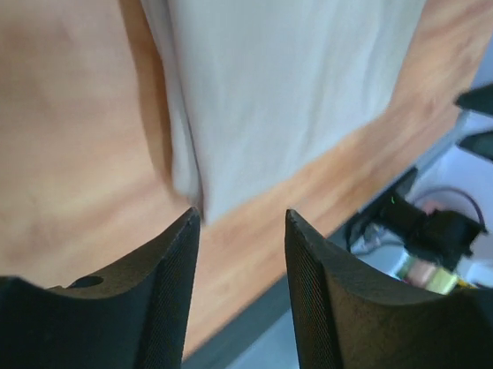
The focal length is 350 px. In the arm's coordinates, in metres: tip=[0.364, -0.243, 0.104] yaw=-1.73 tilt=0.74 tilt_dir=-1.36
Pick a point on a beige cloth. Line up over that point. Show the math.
Beige cloth: pixel (284, 48)
Spot straight below the gripper: (140, 135)
Error right in the picture ≈ 0.087 m
Error up in the picture ≈ 0.043 m
Picture right, in the arm's axes = (cos(yaw), sin(yaw)) = (cos(-1.73), sin(-1.73)) = (-0.159, -0.987)
Picture up, in the arm's axes = (-sin(yaw), cos(yaw)) = (0.987, -0.159)
Move = error right × picture right + error up × picture up = 0.087 × (-0.159, -0.987) + 0.043 × (0.987, -0.159) = (0.029, -0.093) m
Target = tip + move = (0.364, -0.243) + (0.029, -0.093) = (0.393, -0.336) m
Length of the move = √(0.029² + (-0.093)²) = 0.097 m
Already lined up (within 0.02 m)? 0.097 ≥ 0.02, so no
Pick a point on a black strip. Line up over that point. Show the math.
Black strip: pixel (224, 347)
Spot straight below the gripper: (140, 135)
Error right in the picture ≈ 0.066 m
Error up in the picture ≈ -0.346 m
Picture right, in the arm's axes = (cos(yaw), sin(yaw)) = (cos(-1.73), sin(-1.73)) = (-0.159, -0.987)
Picture up, in the arm's axes = (-sin(yaw), cos(yaw)) = (0.987, -0.159)
Move = error right × picture right + error up × picture up = 0.066 × (-0.159, -0.987) + (-0.346) × (0.987, -0.159) = (-0.352, -0.010) m
Target = tip + move = (0.364, -0.243) + (-0.352, -0.010) = (0.012, -0.253) m
Length of the move = √((-0.352)² + (-0.010)²) = 0.352 m
Already lined up (within 0.02 m)? 0.352 ≥ 0.02, so no
